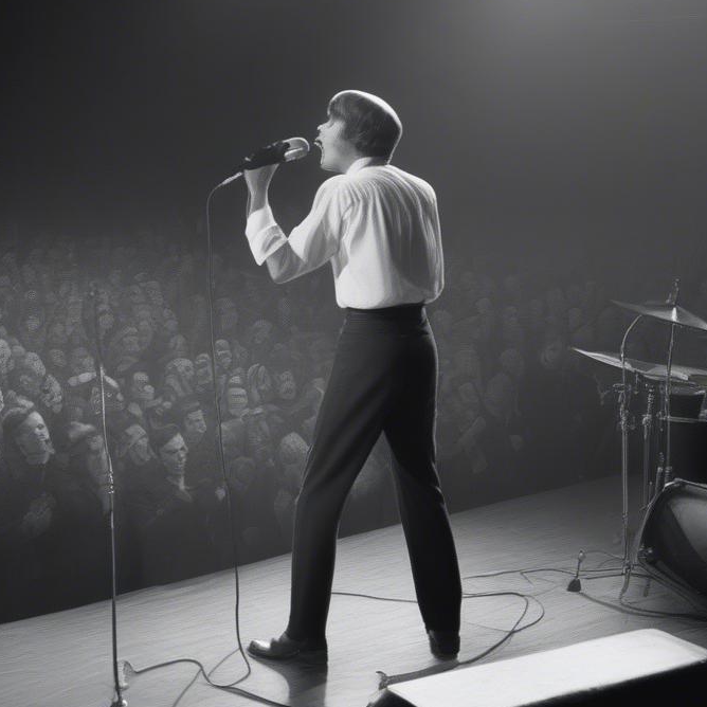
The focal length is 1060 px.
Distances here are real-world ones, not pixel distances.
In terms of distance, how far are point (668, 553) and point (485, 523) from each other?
1009 millimetres

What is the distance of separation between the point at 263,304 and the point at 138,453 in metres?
0.98

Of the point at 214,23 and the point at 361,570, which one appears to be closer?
the point at 361,570

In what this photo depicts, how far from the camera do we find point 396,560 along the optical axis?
367cm

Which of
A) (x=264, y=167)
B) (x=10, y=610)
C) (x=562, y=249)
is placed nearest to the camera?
(x=264, y=167)

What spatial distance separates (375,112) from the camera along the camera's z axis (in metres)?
2.51

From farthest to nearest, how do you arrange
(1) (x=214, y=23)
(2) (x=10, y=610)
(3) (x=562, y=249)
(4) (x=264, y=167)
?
(3) (x=562, y=249), (1) (x=214, y=23), (2) (x=10, y=610), (4) (x=264, y=167)

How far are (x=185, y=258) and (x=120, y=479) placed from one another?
107cm

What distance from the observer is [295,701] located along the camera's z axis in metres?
2.47

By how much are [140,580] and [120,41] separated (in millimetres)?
2137

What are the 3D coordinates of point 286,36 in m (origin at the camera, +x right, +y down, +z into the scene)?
(-0.31, -1.45, 4.77)

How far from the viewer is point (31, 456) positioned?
3.37 metres

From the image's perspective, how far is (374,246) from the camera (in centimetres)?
246

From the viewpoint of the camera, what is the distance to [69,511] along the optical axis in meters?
3.42

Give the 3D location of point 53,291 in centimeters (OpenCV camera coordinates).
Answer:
(-110, -23, 382)

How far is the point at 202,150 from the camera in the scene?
14.4 ft

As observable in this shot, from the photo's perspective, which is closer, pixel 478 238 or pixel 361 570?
pixel 361 570

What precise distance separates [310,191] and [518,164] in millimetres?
1261

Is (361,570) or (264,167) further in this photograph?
(361,570)

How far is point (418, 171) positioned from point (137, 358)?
73.8 inches

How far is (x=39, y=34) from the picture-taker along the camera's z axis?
401 centimetres

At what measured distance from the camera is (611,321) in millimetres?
5243

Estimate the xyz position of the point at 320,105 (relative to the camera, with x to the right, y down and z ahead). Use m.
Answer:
(-0.15, -1.14, 4.83)
